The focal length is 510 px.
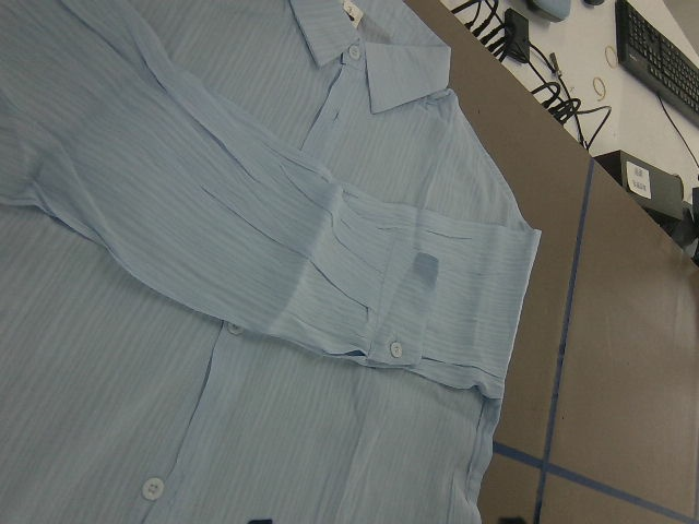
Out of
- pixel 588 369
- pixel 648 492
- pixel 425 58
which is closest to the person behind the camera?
pixel 425 58

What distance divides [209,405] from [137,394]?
0.152 feet

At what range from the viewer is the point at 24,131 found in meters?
0.285

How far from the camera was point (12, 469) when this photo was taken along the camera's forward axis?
26.5 centimetres

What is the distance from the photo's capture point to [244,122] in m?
0.371

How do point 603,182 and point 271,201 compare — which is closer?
point 271,201

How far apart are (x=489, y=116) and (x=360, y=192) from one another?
0.213m

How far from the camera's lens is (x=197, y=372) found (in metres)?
0.329

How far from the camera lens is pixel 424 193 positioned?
475 mm

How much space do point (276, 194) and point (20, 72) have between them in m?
0.172

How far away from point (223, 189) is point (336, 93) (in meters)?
0.139

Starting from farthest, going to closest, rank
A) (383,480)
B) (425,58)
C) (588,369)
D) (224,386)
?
1. (588,369)
2. (425,58)
3. (383,480)
4. (224,386)

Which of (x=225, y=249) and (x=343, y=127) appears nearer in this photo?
(x=225, y=249)

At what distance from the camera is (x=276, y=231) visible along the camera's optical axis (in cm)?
37.6

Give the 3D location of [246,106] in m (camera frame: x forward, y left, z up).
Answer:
(0.375, 0.076, 0.117)

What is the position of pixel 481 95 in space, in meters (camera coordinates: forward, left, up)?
(0.548, -0.141, 0.183)

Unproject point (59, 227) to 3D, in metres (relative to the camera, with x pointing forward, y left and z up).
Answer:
(0.290, 0.166, 0.021)

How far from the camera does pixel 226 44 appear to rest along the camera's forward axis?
14.56 inches

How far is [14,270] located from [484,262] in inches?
15.67

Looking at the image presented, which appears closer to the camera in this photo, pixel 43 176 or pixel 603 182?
pixel 43 176

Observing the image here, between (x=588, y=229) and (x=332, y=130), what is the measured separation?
1.321ft

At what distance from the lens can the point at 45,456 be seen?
10.79 inches

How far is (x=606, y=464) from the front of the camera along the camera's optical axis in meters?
0.621
